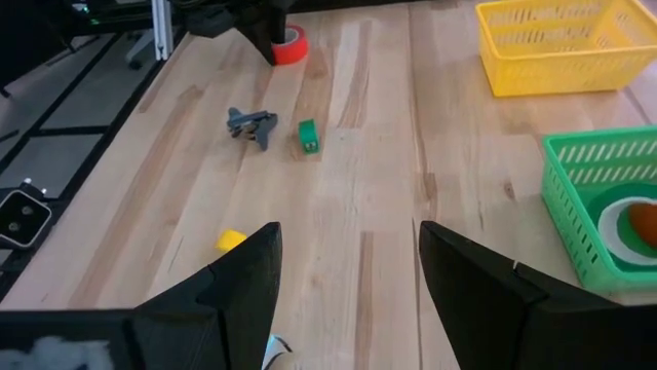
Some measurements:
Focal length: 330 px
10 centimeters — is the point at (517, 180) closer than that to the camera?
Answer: no
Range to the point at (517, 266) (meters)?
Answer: 0.077
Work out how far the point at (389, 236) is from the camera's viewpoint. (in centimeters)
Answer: 28.0
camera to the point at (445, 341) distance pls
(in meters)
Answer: 0.226
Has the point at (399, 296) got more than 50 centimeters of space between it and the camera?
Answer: no
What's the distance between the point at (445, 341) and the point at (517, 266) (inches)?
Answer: 7.0
